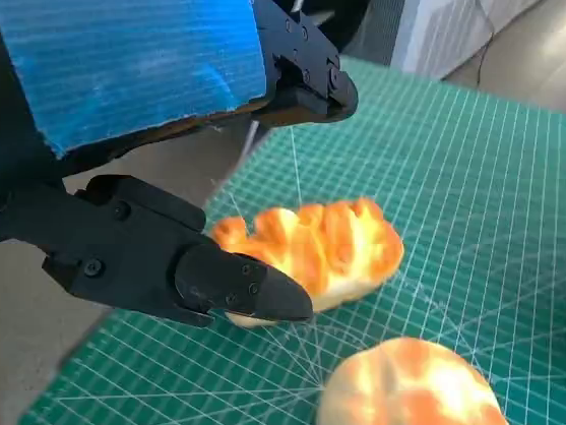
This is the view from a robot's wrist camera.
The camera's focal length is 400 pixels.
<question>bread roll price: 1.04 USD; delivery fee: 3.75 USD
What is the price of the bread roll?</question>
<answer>1.04 USD</answer>
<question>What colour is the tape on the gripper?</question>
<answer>Bright blue</answer>
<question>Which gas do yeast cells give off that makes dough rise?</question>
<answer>Carbon dioxide</answer>
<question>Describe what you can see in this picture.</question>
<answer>A black gripper reaches in from the left over a work surface covered by a mat with a printed grid. Two bread-like items sit on the mat, one long and lumpy near the gripper and one rounded at the bottom edge. A floor and a cable are visible in the background.</answer>
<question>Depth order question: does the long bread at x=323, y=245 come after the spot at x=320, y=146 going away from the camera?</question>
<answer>no</answer>
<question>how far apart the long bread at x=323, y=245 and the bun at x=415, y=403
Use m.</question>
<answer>approx 0.088 meters</answer>
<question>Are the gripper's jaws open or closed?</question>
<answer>The gripper's jaws are open.</answer>
